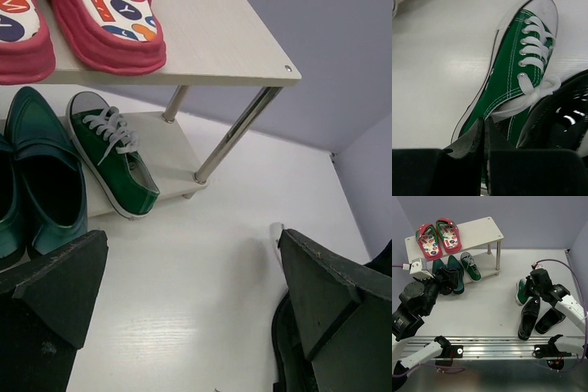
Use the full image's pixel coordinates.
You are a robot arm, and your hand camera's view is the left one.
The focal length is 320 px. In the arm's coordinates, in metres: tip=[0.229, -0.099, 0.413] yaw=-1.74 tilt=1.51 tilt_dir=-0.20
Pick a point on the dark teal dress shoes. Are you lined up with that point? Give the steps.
Dark teal dress shoes: at (11, 180)
Where the gripper would land if lowered straight down: (74, 361)
Error right in the image ≈ -0.131 m
Error up in the image ≈ 0.165 m
Image right, in the arm's axes = (cos(yaw), sin(yaw)) = (cos(-1.74), sin(-1.74)) = (-0.168, -0.986)
Image up, in the arm's axes = (-sin(yaw), cos(yaw)) = (0.986, -0.168)
Move = error right × image right + error up × image up = -0.131 × (-0.168, -0.986) + 0.165 × (0.986, -0.168) = (0.185, 0.101) m
Goal = tip + move = (0.229, -0.099) + (0.185, 0.101) = (0.414, 0.002) m
Distance to move = √(0.185² + 0.101²) = 0.211 m
Lined up (within 0.02 m)? 0.211 ≥ 0.02, so no
